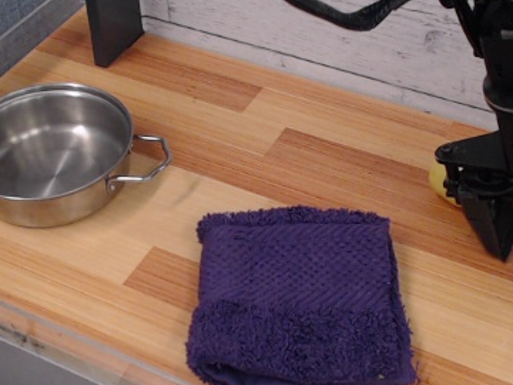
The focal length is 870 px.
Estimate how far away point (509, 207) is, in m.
0.451
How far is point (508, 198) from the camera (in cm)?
42.8
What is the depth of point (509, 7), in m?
0.357
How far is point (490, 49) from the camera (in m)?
0.355
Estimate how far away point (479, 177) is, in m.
0.423
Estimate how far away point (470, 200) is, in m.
0.425
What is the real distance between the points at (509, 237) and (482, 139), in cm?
6.2
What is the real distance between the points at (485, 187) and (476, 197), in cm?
0.8
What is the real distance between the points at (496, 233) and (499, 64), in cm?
10.7
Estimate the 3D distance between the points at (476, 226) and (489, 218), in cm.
1.0
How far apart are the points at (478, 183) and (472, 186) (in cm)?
0.3
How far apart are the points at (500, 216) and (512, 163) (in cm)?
4.7
